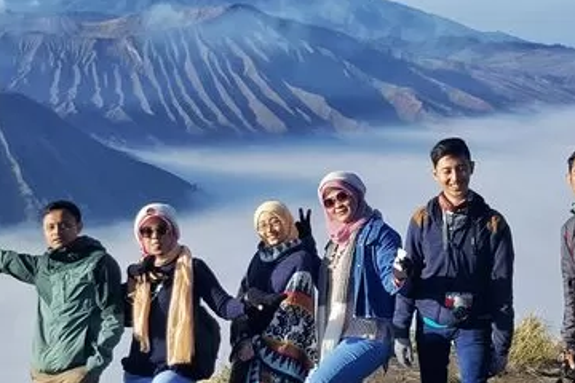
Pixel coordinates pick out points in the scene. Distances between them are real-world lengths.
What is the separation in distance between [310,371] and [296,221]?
0.75m

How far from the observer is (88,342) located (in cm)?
546

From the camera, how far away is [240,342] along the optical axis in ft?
18.3

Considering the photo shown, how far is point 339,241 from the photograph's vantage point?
5470mm

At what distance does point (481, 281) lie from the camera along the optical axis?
207 inches

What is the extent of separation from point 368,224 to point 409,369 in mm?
3827

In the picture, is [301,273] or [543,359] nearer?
[301,273]

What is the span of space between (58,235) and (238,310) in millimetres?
1002

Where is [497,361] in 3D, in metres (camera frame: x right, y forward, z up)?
(0.97, 5.31, -0.79)

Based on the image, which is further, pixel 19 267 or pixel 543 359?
pixel 543 359

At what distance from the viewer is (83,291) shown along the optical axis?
18.1ft

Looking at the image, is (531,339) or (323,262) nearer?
(323,262)

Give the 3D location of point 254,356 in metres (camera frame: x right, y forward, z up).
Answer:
(-0.17, 5.57, -0.83)

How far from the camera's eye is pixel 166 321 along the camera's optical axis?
17.8 feet

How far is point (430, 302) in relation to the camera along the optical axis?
5302 mm

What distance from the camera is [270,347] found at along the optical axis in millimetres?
5537

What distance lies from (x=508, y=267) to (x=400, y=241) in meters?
0.51

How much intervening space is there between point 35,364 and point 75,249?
61 centimetres

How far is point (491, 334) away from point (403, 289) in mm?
476

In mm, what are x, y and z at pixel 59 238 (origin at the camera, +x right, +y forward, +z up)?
(-1151, 5540, -241)

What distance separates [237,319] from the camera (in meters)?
5.45
